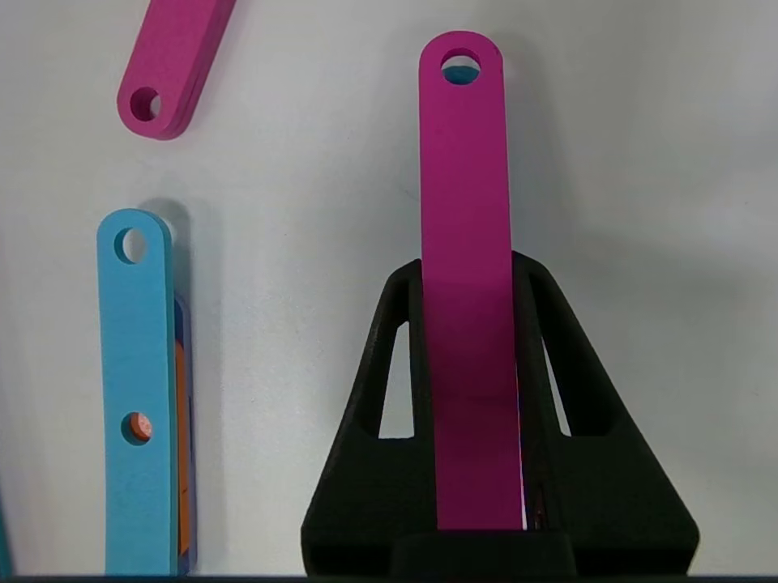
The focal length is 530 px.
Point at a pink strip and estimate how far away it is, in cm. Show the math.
Pixel: (463, 202)
Opposite edges: (422, 283), (512, 279)
Span in the image = sqrt((512 - 422)^2 + (283 - 279)^2) = 90 px
Real span ≈ 2.0 cm
Depth = focal length * real span / span in the image = 530 * 2.0 / 90 = 11.8 cm
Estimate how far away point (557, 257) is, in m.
0.13
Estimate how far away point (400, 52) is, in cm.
13.7
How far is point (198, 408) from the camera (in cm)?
15.3
